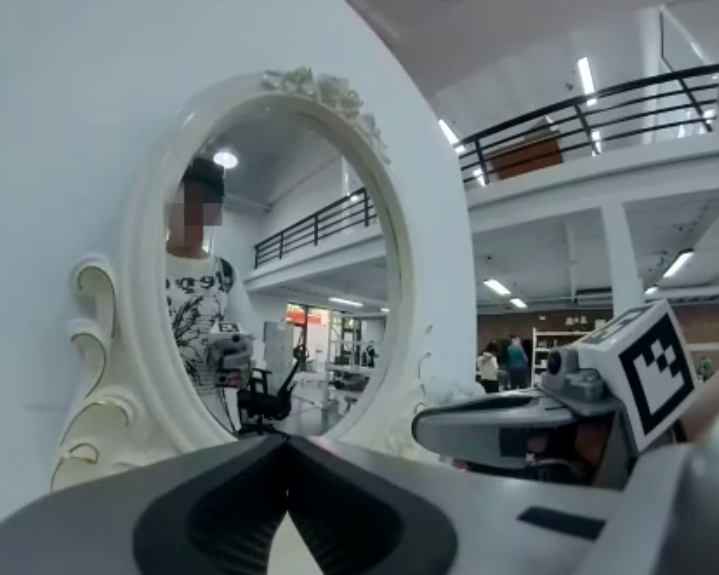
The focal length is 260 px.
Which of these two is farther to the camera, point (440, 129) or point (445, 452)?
point (440, 129)

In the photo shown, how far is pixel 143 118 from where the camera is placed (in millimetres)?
222

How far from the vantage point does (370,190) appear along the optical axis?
575 mm

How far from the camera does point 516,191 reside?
9.235 ft

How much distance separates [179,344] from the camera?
0.237 m

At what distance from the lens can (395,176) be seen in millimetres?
562

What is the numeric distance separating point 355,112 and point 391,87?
1.407 feet

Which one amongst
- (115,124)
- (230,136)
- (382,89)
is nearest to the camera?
(115,124)

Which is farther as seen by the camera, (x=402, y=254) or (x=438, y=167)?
(x=438, y=167)

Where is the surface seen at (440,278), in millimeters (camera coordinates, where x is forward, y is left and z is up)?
(762, -229, 26)

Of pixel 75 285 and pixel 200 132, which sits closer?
pixel 75 285

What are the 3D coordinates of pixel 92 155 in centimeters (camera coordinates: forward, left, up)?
(18.0, 28.1, 16.0)

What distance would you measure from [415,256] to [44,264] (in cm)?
61.8

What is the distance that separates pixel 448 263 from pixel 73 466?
0.948m

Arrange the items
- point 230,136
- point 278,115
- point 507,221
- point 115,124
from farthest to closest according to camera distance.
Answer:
point 507,221
point 278,115
point 230,136
point 115,124

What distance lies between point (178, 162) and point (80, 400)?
0.269 meters

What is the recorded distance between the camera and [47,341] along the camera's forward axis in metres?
0.143

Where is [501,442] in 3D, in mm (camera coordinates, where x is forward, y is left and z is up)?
(149, -94, -93)

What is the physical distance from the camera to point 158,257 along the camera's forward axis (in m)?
0.206

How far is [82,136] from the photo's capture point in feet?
0.556

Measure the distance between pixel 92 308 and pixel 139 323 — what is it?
51mm

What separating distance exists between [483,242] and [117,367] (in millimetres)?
3980

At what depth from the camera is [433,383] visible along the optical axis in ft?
2.031
